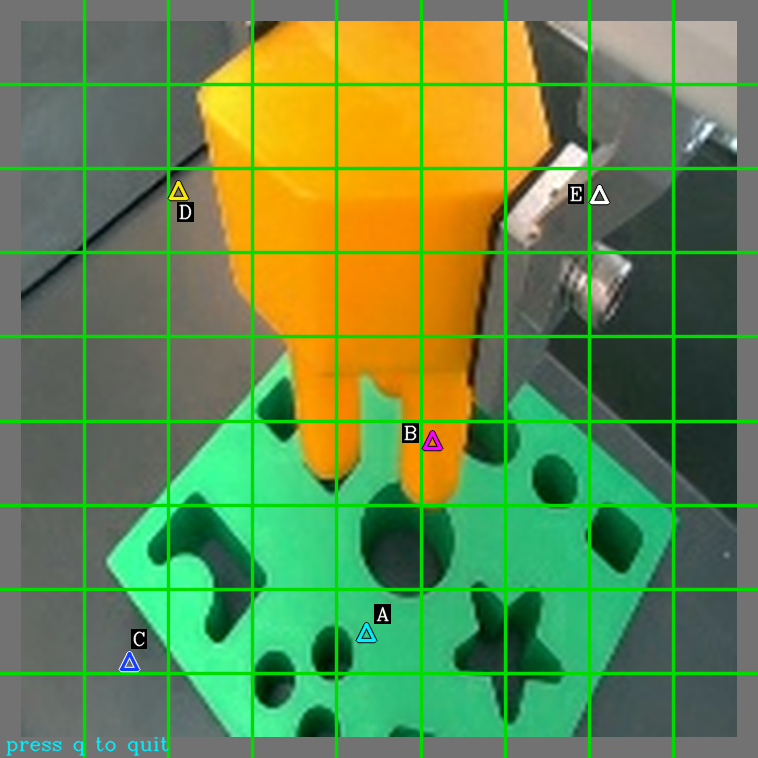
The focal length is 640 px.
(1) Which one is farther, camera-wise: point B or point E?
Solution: point B
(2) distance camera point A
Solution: roughly 33.1 cm
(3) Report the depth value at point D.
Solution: roughly 53.1 cm
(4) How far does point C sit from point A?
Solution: roughly 14.7 cm
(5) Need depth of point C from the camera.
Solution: roughly 36.7 cm
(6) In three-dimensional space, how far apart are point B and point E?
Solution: roughly 8.6 cm
